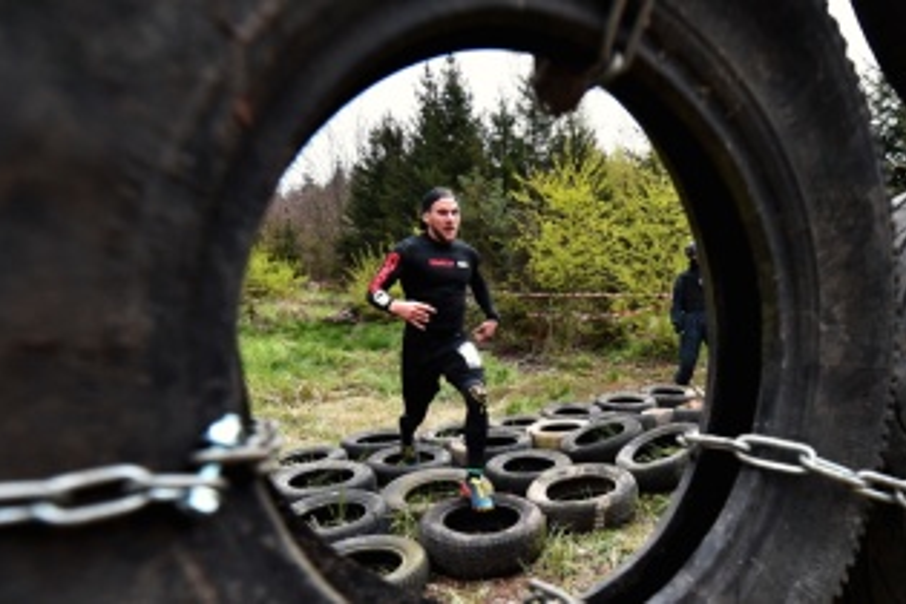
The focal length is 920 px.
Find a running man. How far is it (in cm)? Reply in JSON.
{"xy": [441, 329], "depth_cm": 496.7}
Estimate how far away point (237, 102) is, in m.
1.382
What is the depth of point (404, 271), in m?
5.030
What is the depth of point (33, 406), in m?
1.303
